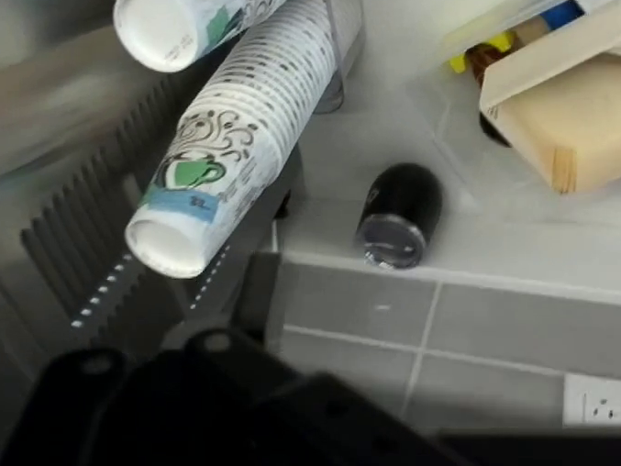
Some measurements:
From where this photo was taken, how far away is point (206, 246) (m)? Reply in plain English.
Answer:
In camera coordinates, point (206, 246) has a depth of 0.481 meters.
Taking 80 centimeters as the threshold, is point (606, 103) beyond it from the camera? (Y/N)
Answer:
N
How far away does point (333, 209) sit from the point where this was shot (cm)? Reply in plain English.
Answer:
The z-distance from the camera to point (333, 209) is 84.9 centimeters.
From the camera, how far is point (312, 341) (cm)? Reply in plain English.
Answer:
Measured from the camera, point (312, 341) is 73.9 centimeters away.
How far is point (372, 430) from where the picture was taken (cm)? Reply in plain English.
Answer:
From the viewpoint of this photo, point (372, 430) is 8.8 centimeters away.
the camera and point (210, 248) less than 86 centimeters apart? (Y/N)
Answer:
Y
